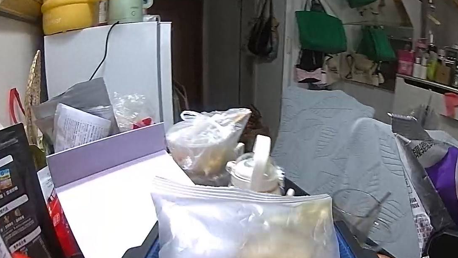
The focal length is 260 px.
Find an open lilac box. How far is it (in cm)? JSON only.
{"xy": [110, 202], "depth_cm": 34.8}
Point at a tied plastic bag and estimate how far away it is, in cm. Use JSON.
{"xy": [207, 139], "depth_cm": 47.9}
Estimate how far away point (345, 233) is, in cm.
10.1
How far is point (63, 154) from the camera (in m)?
0.317
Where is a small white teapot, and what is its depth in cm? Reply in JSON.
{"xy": [255, 170], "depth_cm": 38.1}
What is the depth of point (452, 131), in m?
1.186
